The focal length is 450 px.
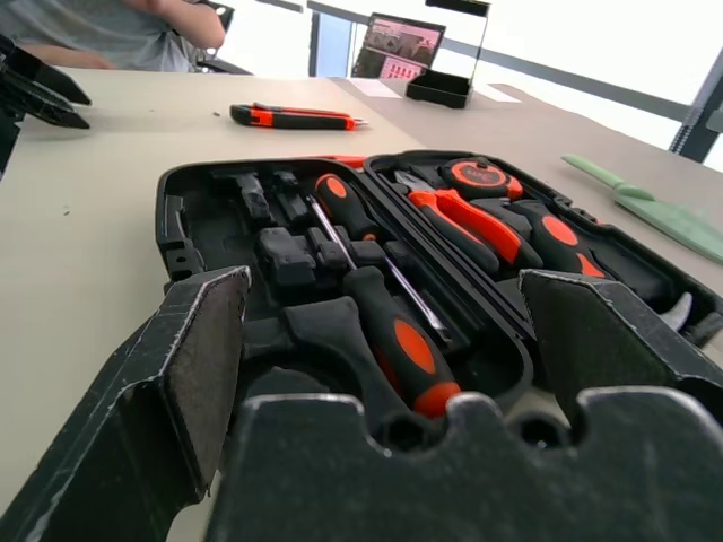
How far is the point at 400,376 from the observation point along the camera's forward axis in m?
0.184

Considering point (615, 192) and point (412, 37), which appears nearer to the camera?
point (615, 192)

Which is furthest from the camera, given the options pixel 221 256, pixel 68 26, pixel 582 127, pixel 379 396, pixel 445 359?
pixel 68 26

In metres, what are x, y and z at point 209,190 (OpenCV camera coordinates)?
(-0.104, -0.055, 0.313)

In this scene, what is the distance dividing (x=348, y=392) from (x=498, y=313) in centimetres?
8.8

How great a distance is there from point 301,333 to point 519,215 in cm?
20.1

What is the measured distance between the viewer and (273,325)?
0.205 metres

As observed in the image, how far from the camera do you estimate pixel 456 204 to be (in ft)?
1.045

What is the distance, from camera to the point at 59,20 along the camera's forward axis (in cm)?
85.0

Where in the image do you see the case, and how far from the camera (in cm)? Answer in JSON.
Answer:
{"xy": [181, 226], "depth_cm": 24.8}

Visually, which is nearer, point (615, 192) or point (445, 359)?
point (445, 359)

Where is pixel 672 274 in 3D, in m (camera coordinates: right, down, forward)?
(0.197, 0.004, 0.276)

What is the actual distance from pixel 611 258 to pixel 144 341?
29.9 cm

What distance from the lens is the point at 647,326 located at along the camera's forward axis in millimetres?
65

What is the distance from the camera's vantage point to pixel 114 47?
0.883 m

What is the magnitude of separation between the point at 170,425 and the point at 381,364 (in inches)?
5.39

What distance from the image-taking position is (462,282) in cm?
23.5

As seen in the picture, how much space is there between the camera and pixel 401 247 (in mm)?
266
